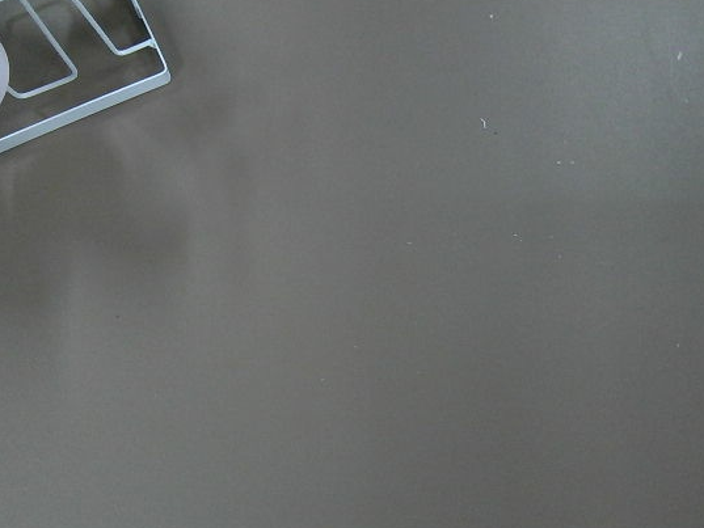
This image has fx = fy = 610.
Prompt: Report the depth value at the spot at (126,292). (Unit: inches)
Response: around 15.8 inches

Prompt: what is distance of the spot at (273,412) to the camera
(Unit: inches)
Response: around 15.5 inches

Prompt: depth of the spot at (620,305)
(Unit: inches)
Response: around 16.8 inches

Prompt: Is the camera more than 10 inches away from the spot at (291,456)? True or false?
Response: true

